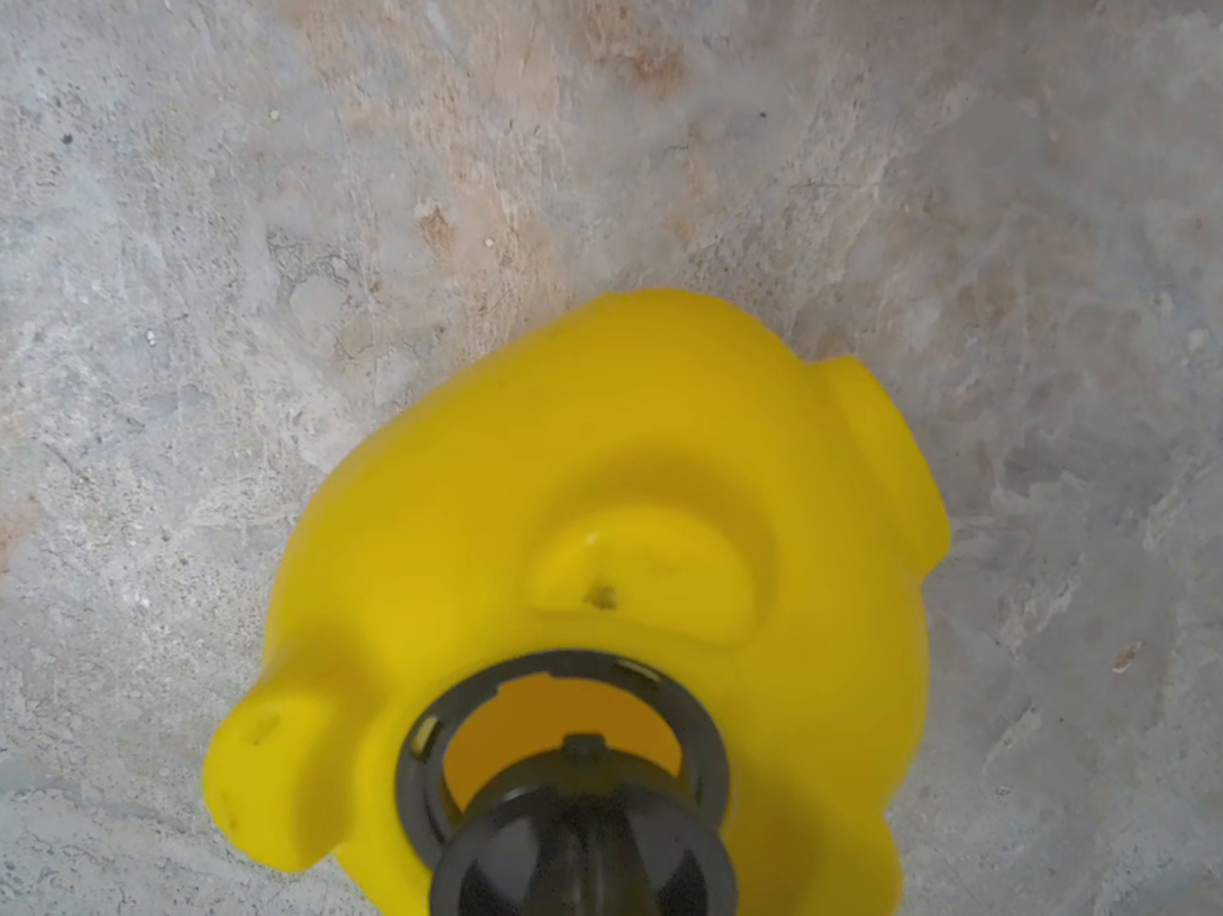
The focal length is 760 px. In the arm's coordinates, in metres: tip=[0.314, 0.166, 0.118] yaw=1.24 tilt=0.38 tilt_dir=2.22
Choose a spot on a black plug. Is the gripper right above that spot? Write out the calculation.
Black plug: at (471, 882)
Spot straight below the gripper: (496, 559)
Offset right in the image ≈ -0.015 m
Offset up in the image ≈ -0.001 m
Image right, in the arm's axes = (cos(yaw), sin(yaw)) = (cos(1.24), sin(1.24)) = (0.325, 0.946)
Image up, in the arm's axes = (-sin(yaw), cos(yaw)) = (-0.946, 0.325)
Move = offset right × image right + offset up × image up = -0.015 × (0.325, 0.946) + (-0.001) × (-0.946, 0.325) = (-0.004, -0.015) m
Target = tip + move = (0.314, 0.166) + (-0.004, -0.015) = (0.310, 0.151) m
Length of the move = √((-0.004)² + (-0.015)²) = 0.016 m
Lined up (within 0.02 m)? 0.016 < 0.02, so yes
